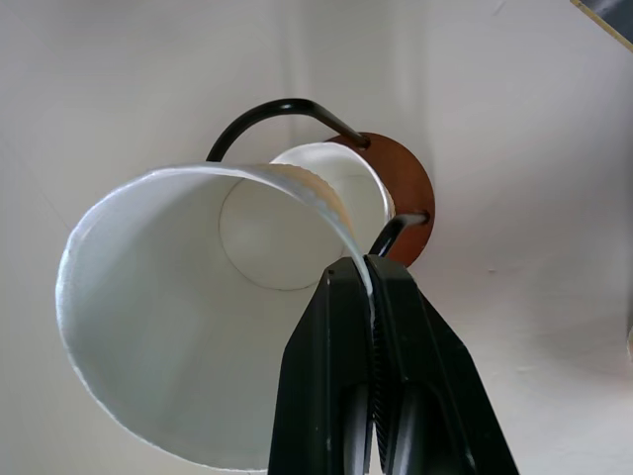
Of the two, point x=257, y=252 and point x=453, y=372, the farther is point x=257, y=252.
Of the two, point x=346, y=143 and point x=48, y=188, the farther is point x=48, y=188.
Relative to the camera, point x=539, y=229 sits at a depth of 24.4 cm.
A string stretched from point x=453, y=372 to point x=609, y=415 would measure 25.9 cm.
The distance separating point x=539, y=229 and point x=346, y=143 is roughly 13.6 cm.
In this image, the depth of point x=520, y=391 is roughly 25.8 cm.
